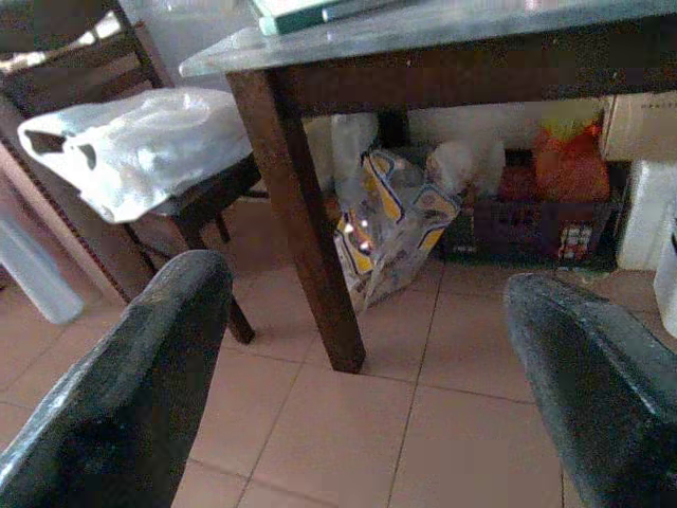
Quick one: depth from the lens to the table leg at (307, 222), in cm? 67.1 cm
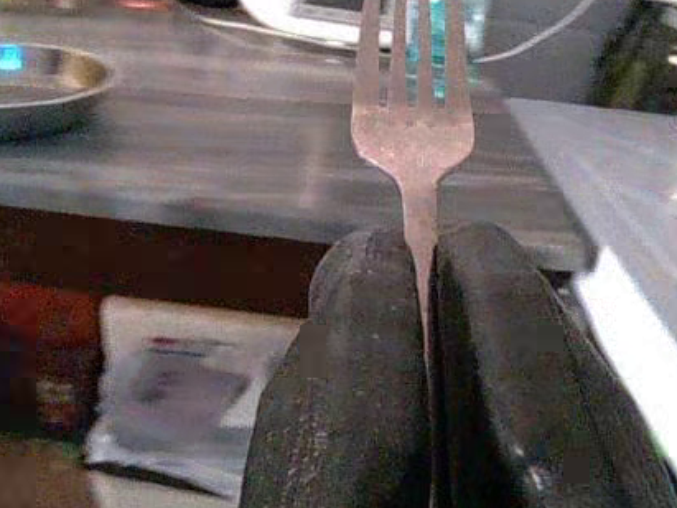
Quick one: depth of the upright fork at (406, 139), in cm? 11.9 cm
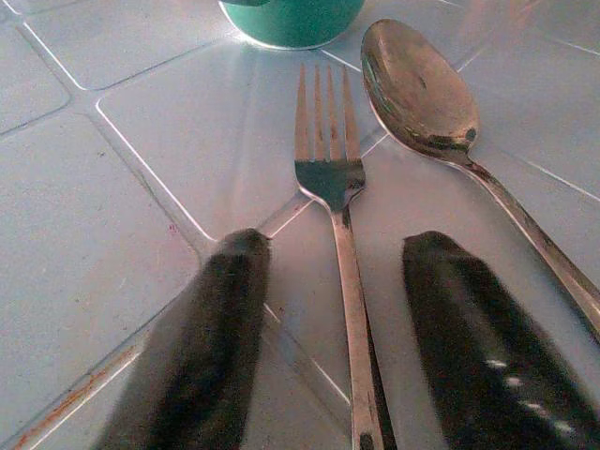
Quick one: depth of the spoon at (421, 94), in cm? 13.6 cm
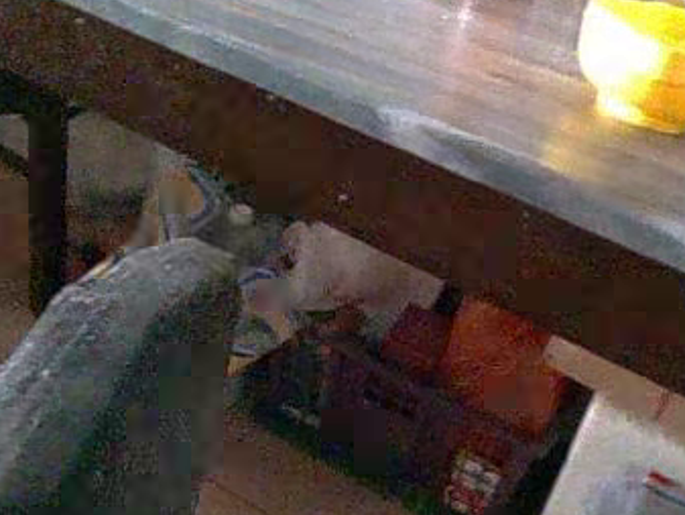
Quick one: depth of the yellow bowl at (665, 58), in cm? 40.4 cm
